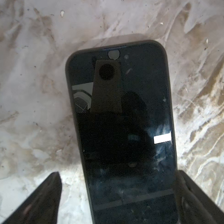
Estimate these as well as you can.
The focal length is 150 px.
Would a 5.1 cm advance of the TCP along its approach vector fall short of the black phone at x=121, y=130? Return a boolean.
False
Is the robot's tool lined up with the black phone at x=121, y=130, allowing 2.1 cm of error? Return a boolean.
True
